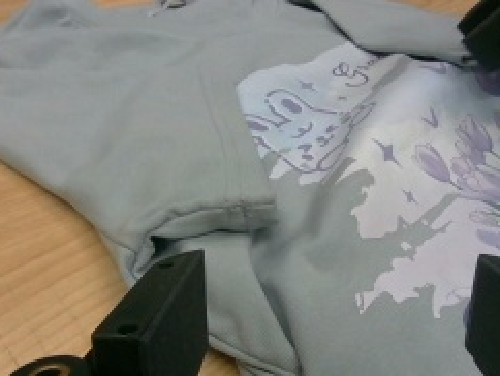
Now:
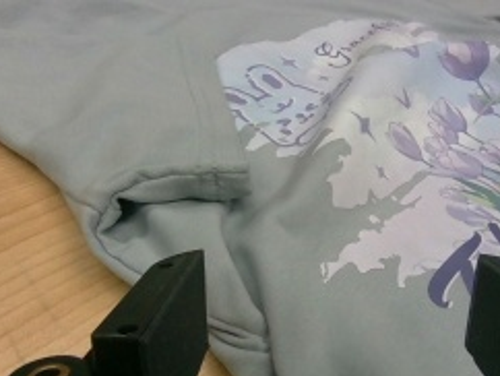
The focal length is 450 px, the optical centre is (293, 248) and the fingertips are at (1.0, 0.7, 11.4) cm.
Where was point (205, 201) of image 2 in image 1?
[234, 232]
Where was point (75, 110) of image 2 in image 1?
[104, 147]
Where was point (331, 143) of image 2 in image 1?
[354, 174]
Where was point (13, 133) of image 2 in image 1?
[48, 173]
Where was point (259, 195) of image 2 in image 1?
[286, 224]
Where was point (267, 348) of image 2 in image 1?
out of view
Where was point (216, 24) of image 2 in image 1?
[233, 50]
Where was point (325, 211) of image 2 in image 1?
[355, 241]
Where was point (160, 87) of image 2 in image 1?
[183, 119]
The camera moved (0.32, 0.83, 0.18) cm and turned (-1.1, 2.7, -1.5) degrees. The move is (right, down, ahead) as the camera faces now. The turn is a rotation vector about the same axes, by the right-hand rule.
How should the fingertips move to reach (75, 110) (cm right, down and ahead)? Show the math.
In image 1: (104, 147)
Lens distortion: small
Corrected for the turn = (104, 147) rotated by (1.1, -2.7, 1.5) degrees = (80, 130)
Shift in y = 130 - 110 = 20 px
Pixels from centre = 130 - 248 = -118 px
Depth = (focal length * move down - pixels from centre * move ahead) / shift = (450 * 0.83 - (-118) * 0.18) / 20 = (373.5 - (-21.24)) / 20 = 394.74 / 20 = 19.7 cm
Right of the camera = (x - centre x) * depth / focal length = (75 - 293) * 19.7 / 450 = -9.5 cm
Down from the camera = (y - centre y) * depth / focal length = (110 - 248) * 19.7 / 450 = -6.0 cm
From the fingertips = (right, down, depth) - fingertips = (-9.5, -6.0, 19.7) - (1.0, 0.7, 11.4) = (-10.5, -6.7, 8.3) cm
Between the fingers? no
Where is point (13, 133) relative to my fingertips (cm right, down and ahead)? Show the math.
In image 1: (48, 173)
Lens distortion: small
Corrected for the turn = (48, 173) rotated by (1.1, -2.7, 1.5) degrees = (21, 155)
Shift in y = 155 - 133 = 22 px
Pixels from centre = 155 - 248 = -93 px
Depth = (focal length * move down - pixels from centre * move ahead) / shift = (450 * 0.83 - (-93) * 0.18) / 22 = (373.5 - (-16.74)) / 22 = 390.24 / 22 = 17.7 cm
Right of the camera = (x - centre x) * depth / focal length = (13 - 293) * 17.7 / 450 = -11.0 cm
Down from the camera = (y - centre y) * depth / focal length = (133 - 248) * 17.7 / 450 = -4.5 cm
From the fingertips = (right, down, depth) - fingertips = (-11.0, -4.5, 17.7) - (1.0, 0.7, 11.4) = (-12.0, -5.2, 6.3) cm
Between the fingers? no
